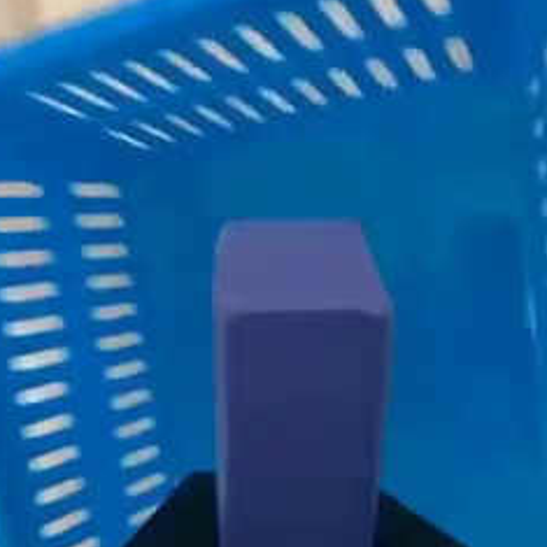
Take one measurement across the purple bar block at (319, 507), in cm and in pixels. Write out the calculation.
Real size ≈ 1.5 cm
Edges: (217, 507), (378, 507)
Apparent size = 378 - 217 = 161 px
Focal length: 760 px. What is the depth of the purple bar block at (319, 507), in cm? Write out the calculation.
Distance from the camera = focal length · real size / apparent size = 760 · 1.5 / 161 = 7.1 cm
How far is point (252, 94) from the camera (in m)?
0.151
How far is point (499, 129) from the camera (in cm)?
14.5
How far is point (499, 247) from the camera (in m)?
0.148
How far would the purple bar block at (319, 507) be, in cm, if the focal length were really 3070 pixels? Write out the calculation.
Distance from the camera = focal length · real size / apparent size = 3070 · 1.5 / 161 = 28.6 cm
